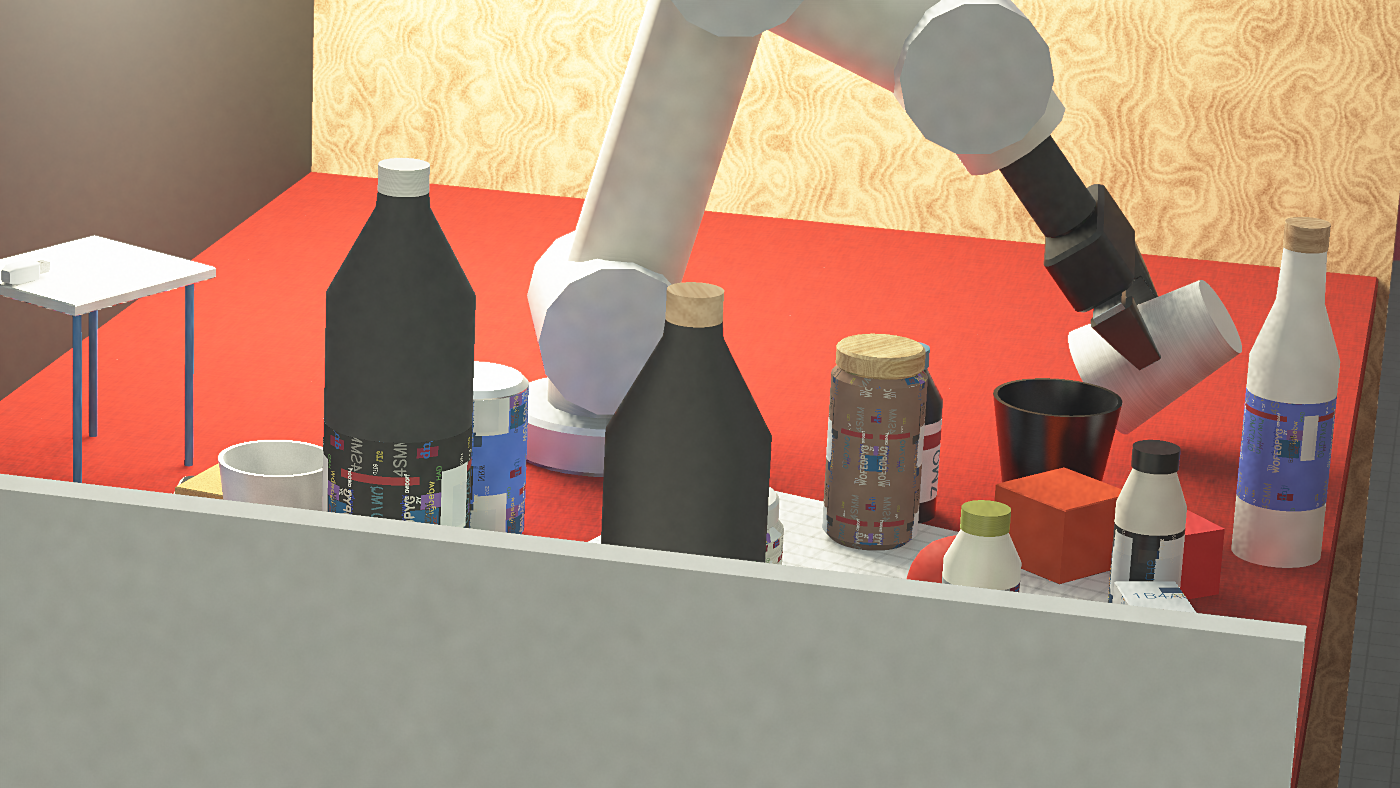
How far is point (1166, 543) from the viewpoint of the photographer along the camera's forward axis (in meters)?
2.343

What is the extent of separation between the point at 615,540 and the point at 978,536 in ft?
1.170

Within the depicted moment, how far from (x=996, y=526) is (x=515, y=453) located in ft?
1.213

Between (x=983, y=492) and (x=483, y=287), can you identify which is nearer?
(x=983, y=492)

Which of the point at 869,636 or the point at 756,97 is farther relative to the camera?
the point at 756,97

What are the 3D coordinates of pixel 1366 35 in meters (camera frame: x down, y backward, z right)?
(-0.304, -3.186, 0.565)

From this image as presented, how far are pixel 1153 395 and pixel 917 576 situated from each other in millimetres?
421

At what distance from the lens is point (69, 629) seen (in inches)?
67.79

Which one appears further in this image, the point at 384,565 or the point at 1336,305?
the point at 1336,305

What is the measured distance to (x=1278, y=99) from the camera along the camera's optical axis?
3217 mm

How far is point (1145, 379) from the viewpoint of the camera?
2.691 m

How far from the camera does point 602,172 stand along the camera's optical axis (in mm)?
2620

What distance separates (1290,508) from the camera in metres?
2.504

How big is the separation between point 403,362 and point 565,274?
1.498 ft

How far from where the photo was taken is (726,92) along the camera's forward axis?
259.4 cm

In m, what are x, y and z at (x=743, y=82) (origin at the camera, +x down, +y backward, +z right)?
(-0.216, -2.608, 0.030)

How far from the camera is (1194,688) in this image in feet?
5.297
